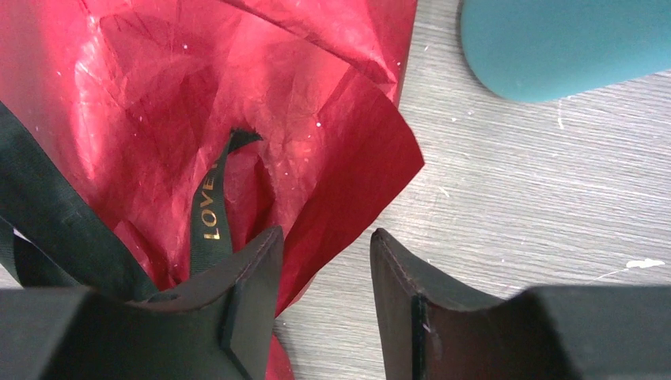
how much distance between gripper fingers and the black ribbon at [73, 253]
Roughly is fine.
Looks like 4 inches.
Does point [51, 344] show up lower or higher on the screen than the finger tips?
In the photo, point [51, 344] appears lower than the finger tips.
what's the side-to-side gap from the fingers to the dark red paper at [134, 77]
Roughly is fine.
Just about 3 inches to the left.
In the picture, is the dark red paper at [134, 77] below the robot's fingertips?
No.
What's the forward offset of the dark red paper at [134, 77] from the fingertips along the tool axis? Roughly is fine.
Estimated 2 inches.
